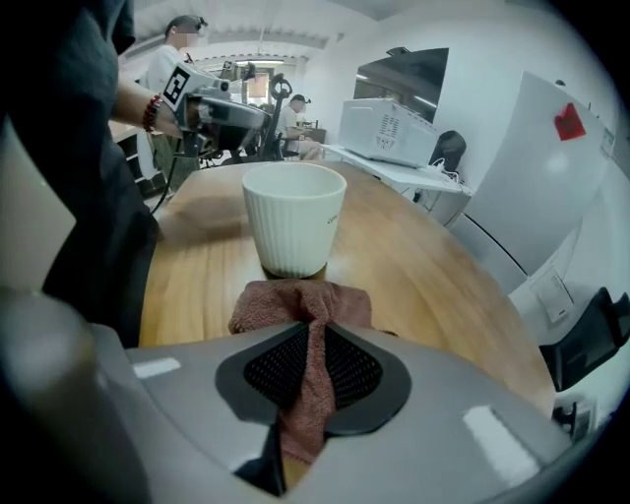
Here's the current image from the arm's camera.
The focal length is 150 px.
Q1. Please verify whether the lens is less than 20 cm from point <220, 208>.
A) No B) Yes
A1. A) No

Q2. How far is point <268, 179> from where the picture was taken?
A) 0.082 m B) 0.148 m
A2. B) 0.148 m

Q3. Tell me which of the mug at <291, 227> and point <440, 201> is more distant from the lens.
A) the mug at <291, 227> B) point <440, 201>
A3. B) point <440, 201>

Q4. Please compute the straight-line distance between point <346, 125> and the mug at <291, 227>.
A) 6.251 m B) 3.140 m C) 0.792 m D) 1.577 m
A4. C) 0.792 m

